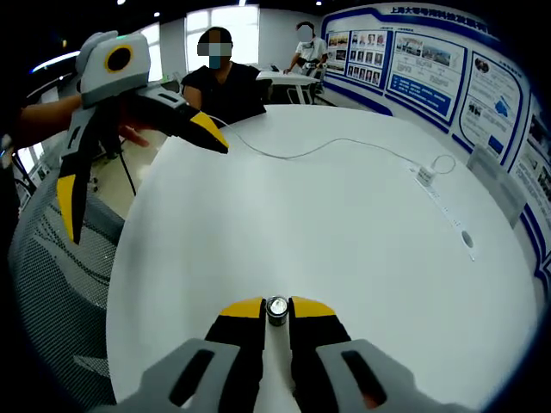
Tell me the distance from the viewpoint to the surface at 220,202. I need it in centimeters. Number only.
24.7
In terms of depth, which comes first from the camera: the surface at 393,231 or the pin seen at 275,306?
pin seen at 275,306
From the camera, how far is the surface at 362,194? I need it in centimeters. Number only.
27.1
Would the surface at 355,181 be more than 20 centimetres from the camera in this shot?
yes
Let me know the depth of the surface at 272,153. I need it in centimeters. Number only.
34.2
